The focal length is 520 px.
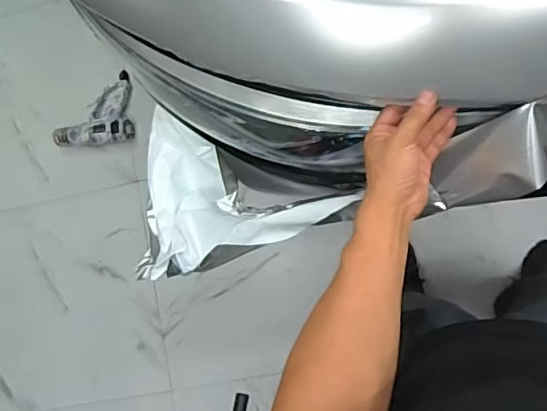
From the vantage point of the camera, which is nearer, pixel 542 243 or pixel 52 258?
pixel 542 243

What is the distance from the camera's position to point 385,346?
1.528 ft

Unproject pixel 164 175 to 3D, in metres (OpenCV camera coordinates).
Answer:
(-0.192, -0.056, 0.954)

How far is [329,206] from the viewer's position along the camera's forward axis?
74.7 cm

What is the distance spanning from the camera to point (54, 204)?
1658mm

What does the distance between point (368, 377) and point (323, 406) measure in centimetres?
4.5

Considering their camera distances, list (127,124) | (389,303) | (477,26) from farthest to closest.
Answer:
(127,124) > (477,26) > (389,303)

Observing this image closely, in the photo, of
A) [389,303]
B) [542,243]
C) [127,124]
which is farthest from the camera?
[127,124]

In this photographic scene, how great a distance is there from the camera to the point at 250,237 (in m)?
0.820

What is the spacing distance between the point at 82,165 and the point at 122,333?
0.518 meters

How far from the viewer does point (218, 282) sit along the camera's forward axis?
152.2 centimetres

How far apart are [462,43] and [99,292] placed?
1.218 meters

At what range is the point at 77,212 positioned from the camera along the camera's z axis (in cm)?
162.8

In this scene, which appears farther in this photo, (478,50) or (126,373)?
(126,373)

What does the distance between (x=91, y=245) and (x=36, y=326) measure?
28.0 cm

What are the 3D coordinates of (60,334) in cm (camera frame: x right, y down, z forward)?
(-61.4, 36.7, 163.6)

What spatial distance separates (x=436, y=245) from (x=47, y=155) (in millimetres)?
1188

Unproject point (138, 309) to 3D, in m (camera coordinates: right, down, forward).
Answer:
(-0.384, 0.293, 1.587)

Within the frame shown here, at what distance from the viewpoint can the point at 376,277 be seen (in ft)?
1.615

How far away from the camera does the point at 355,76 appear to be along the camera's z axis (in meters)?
0.953

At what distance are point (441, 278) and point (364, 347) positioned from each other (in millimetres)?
1027

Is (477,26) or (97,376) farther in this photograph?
(97,376)

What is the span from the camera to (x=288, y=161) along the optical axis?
0.784m
